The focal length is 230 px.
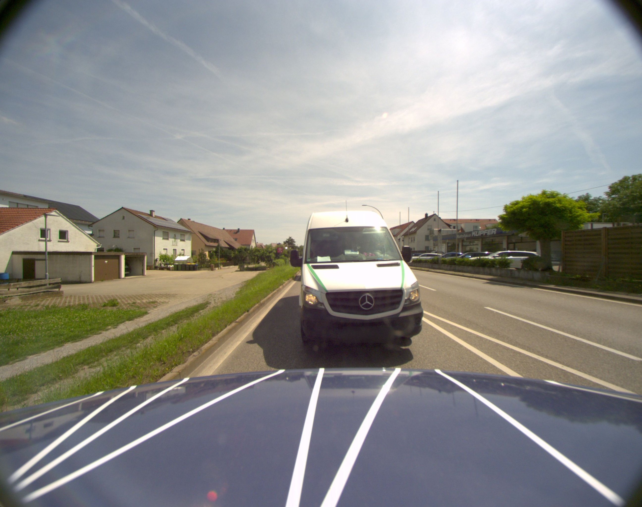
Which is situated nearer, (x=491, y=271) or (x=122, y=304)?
(x=122, y=304)

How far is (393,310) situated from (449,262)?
17351mm

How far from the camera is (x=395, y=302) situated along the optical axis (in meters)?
3.14

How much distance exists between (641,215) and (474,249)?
1876 cm

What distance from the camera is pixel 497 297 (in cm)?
808

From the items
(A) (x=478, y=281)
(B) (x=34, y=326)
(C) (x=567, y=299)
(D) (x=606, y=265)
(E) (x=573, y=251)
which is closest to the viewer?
(B) (x=34, y=326)

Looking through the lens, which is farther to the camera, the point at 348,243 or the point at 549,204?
the point at 549,204

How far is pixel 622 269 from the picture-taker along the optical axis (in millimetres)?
7378

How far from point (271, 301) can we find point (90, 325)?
510 centimetres

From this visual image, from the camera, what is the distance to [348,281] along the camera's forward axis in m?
3.50

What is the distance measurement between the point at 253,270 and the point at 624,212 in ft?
179

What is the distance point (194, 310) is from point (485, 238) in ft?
116

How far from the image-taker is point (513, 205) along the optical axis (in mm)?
11471

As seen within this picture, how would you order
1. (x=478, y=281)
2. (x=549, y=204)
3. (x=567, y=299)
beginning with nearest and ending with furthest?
1. (x=567, y=299)
2. (x=549, y=204)
3. (x=478, y=281)

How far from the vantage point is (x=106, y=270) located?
19787mm

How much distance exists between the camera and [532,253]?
16.2 metres

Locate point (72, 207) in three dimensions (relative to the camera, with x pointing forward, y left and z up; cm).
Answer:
(3714, 4119, 800)

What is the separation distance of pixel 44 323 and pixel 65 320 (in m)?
0.41

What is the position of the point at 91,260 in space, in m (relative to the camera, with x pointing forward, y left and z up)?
(18.36, 18.77, -0.35)

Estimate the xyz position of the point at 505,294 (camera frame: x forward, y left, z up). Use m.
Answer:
(8.42, -6.83, -1.45)

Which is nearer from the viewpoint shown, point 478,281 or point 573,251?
point 573,251

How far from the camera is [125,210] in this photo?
33579 millimetres

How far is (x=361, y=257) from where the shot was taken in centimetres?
515
